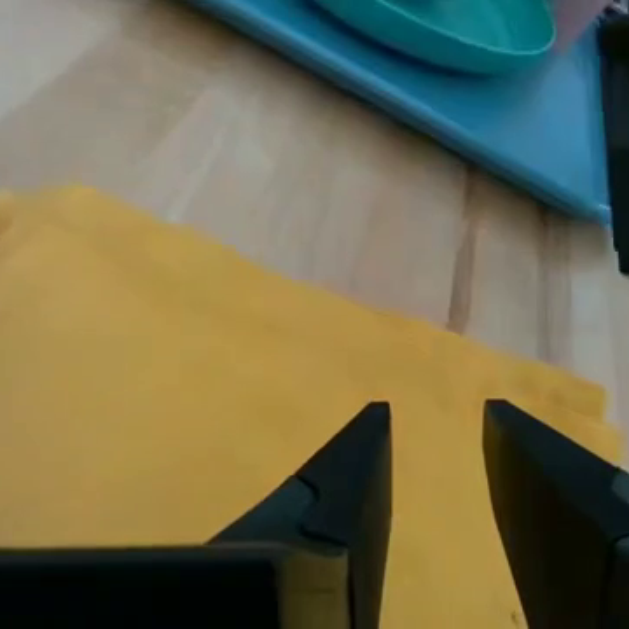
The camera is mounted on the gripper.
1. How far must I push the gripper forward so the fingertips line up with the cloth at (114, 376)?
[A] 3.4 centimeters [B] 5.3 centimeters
[B]
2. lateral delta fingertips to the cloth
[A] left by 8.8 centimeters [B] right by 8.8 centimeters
[A]
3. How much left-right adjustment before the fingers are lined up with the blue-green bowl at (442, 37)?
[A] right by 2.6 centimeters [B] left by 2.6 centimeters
[A]
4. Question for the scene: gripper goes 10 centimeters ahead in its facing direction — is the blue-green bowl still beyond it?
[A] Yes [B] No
[A]
